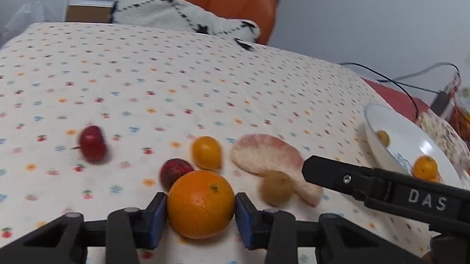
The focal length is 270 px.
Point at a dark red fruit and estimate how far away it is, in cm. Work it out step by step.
Pixel: (174, 168)
Endpoints: (160, 181), (185, 161)
Size in the image = √((185 - 160)² + (181 - 161)²) = 32 px
Actual size ≈ 2.3 cm
Depth = focal length × actual size / size in the image = 270 × 2.3 / 32 = 19.4 cm
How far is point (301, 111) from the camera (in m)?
0.334
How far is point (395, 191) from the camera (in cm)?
10.8
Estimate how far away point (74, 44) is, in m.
0.329
